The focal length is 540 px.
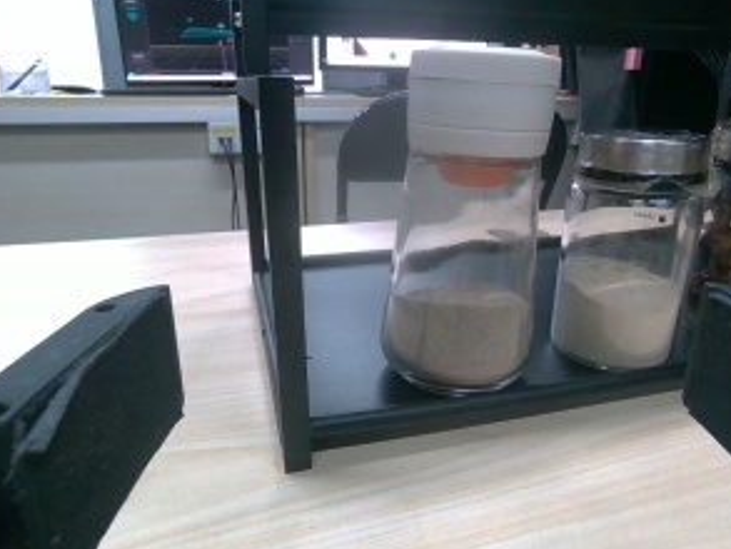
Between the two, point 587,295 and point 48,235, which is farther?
point 48,235

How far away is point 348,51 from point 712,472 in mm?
1837

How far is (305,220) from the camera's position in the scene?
1.71 metres

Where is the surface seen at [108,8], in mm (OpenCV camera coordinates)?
(-838, -868, 1765)

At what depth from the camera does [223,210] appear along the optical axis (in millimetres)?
1639

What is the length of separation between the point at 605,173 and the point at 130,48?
1.86 m

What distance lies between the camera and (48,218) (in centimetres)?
151.8

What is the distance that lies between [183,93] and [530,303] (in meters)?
1.63

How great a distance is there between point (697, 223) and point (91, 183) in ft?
5.19

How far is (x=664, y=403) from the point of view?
272 mm

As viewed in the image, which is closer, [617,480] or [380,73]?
[617,480]

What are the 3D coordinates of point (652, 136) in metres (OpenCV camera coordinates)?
(0.138, -0.067, 0.256)

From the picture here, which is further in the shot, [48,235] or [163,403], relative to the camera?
[48,235]

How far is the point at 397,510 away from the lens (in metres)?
0.20

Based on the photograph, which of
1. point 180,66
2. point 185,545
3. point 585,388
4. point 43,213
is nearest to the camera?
point 185,545

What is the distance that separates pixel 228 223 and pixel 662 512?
5.142 feet

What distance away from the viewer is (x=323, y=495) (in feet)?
0.70

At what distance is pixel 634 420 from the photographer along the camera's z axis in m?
0.26

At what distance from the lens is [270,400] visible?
0.913 feet

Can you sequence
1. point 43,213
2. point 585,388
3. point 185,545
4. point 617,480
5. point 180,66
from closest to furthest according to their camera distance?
point 185,545, point 617,480, point 585,388, point 43,213, point 180,66

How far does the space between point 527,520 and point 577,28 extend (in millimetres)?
349

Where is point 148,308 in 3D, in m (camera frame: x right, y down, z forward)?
(-0.033, 0.005, 0.083)

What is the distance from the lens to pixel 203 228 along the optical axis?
164.0cm
